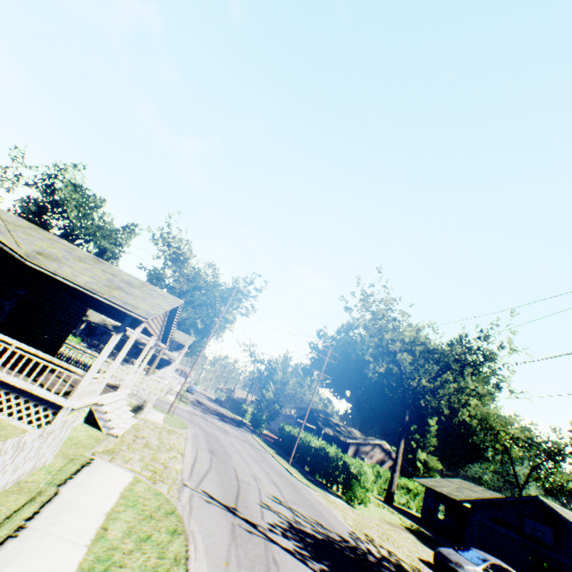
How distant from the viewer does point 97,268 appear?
43.8 ft

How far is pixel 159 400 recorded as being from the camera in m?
29.3

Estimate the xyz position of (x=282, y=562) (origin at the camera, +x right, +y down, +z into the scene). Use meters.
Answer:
(-0.09, 7.78, 8.04)

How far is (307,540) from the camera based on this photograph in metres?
10.5

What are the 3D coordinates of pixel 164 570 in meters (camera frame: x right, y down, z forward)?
(-2.29, 5.39, 5.42)

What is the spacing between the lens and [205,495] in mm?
10172

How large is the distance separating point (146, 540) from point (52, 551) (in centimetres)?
193

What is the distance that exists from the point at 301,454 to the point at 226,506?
23.3 m

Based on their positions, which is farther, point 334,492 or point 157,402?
point 157,402

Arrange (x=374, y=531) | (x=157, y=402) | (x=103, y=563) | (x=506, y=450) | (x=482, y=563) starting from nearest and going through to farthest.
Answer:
(x=103, y=563)
(x=482, y=563)
(x=374, y=531)
(x=157, y=402)
(x=506, y=450)

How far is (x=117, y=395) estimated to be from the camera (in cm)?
1495

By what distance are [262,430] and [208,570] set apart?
4800 cm

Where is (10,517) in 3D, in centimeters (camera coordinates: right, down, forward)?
(-487, 408, 505)

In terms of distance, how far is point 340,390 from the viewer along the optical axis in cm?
7256

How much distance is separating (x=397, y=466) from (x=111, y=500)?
121 feet

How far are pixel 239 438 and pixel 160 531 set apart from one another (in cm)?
2463

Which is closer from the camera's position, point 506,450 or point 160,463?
point 160,463

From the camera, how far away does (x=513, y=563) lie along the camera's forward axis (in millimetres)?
18766

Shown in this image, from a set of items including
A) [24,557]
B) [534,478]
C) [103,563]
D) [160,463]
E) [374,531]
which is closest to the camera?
[24,557]

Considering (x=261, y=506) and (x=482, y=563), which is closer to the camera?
(x=261, y=506)

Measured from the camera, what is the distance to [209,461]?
1496 centimetres

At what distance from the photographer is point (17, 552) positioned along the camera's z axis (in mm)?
4348

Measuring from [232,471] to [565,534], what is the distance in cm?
2047
